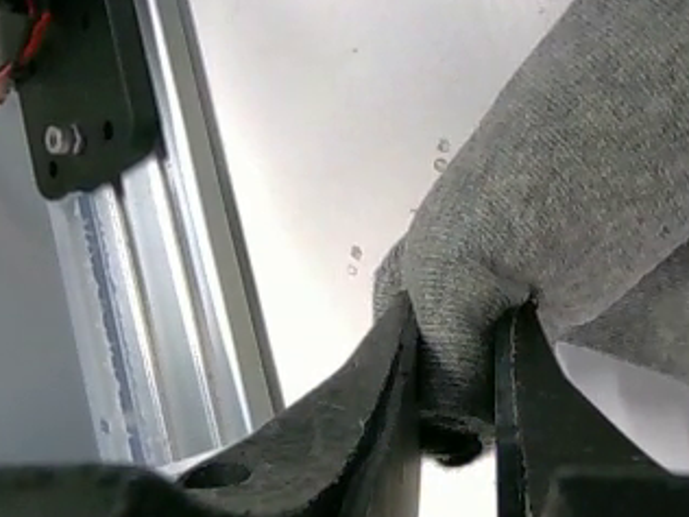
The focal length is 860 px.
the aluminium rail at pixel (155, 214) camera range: 0.306 meters.
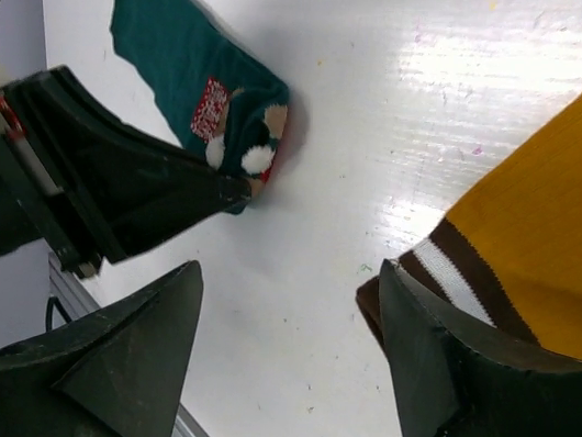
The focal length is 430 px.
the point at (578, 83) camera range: 0.138 meters.
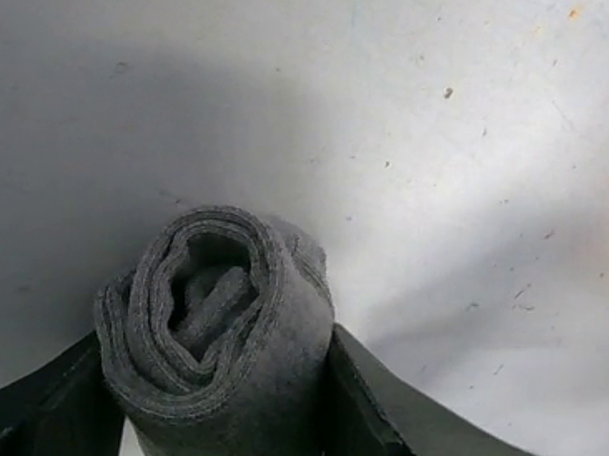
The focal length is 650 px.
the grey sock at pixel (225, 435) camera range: 0.114 meters.
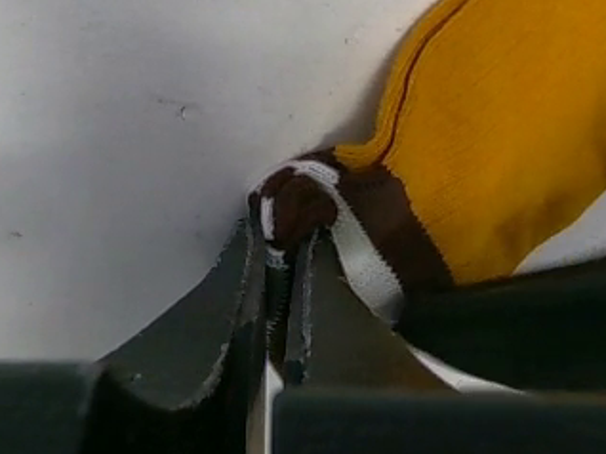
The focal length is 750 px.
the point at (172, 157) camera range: 0.135 meters.
